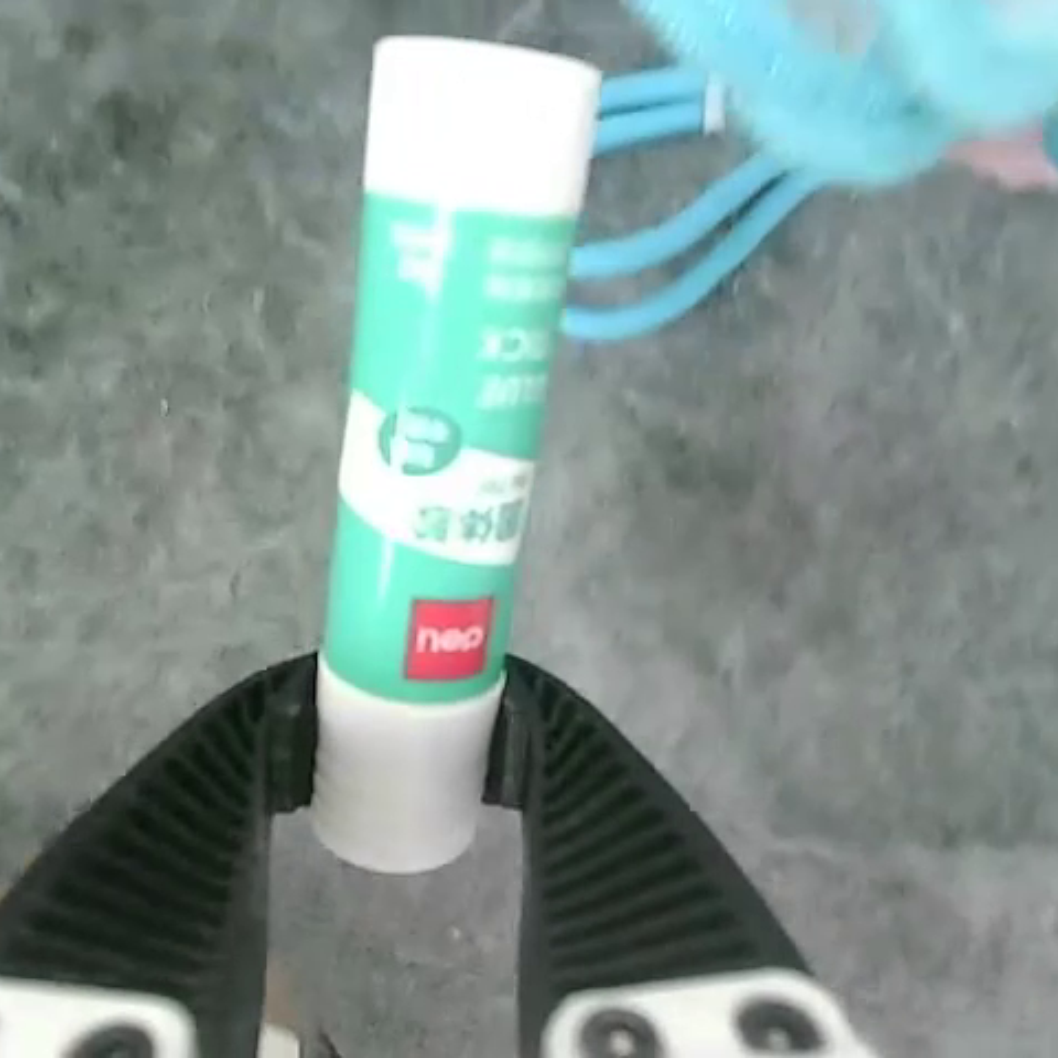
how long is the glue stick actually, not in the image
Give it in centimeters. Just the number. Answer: 9.3
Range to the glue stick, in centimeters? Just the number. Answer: 9.2
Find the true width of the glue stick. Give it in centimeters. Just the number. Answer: 2.1
